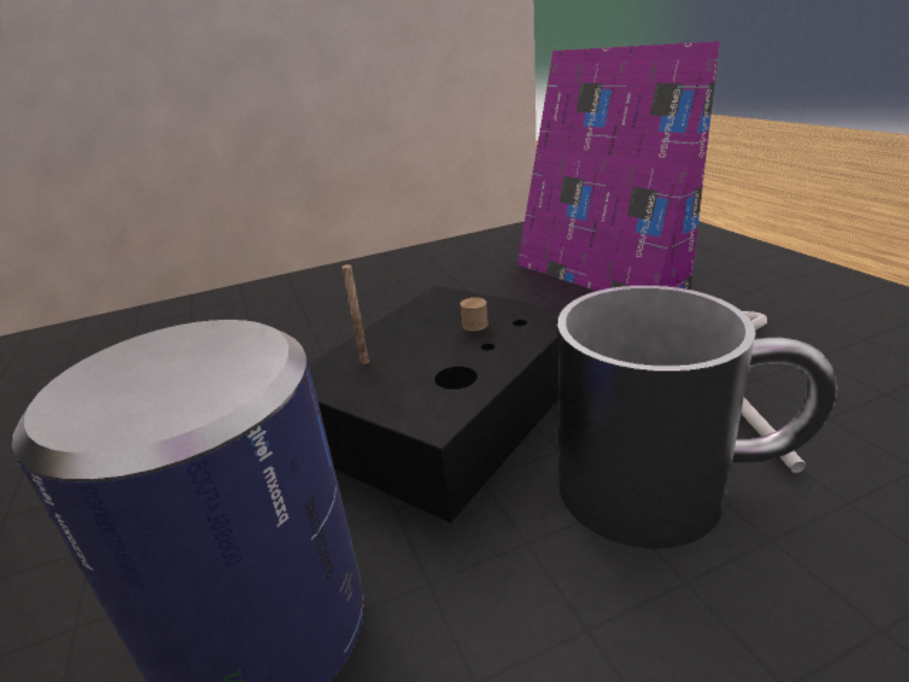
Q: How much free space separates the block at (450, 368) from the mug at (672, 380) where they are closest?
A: 0.025 meters
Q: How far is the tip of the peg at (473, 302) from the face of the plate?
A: 0.014 meters
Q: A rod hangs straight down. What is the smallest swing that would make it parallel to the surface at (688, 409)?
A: 0°
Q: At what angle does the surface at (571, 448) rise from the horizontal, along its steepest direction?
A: 90°
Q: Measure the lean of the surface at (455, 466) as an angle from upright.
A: 0°
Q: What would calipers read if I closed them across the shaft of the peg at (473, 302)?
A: 0.014 meters
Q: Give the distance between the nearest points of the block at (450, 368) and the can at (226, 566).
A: 0.039 meters
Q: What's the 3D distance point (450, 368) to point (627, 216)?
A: 0.211 meters
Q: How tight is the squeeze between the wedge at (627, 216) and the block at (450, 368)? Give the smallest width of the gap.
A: 0.102 meters
